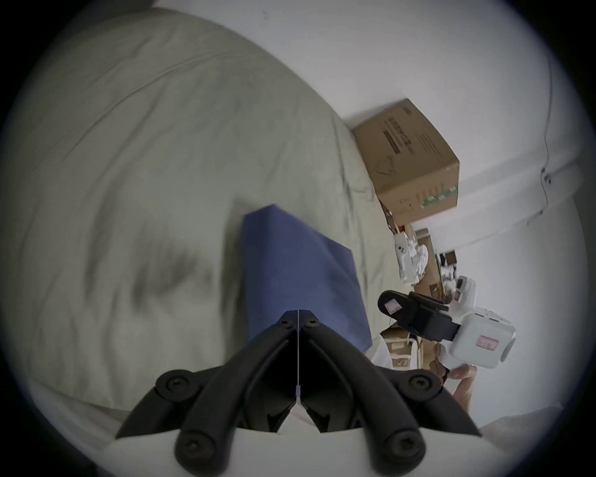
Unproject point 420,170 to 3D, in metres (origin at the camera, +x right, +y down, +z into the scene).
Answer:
(0.611, -0.344, 0.700)

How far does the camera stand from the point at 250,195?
21.3 cm

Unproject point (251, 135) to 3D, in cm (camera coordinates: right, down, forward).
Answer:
(-7.6, -17.0, 25.1)

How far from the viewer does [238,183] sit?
0.205 meters

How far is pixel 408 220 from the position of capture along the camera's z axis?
109.8 cm

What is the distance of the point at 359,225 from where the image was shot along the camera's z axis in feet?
1.553

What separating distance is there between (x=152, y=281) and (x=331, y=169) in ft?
1.504

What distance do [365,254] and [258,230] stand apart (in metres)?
0.348

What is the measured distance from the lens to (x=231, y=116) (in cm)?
22.9

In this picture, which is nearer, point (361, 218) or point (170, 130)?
point (170, 130)

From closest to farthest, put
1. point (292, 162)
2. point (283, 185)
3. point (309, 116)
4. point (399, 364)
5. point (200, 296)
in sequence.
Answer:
point (200, 296) → point (283, 185) → point (292, 162) → point (309, 116) → point (399, 364)

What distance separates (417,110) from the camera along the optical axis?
0.734m

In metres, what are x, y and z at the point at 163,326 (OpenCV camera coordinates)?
(-0.105, 0.069, 0.101)

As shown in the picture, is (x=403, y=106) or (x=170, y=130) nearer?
(x=170, y=130)

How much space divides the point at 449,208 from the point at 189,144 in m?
1.386

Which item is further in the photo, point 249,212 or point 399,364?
point 399,364

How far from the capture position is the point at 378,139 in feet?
2.966

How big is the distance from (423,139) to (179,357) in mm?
1168

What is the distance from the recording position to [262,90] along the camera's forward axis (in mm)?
334

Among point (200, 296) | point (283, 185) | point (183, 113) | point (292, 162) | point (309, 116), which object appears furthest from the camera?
point (309, 116)

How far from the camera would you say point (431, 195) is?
2.664 feet

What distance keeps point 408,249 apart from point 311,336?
943 mm

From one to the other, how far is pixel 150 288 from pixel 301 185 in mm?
278
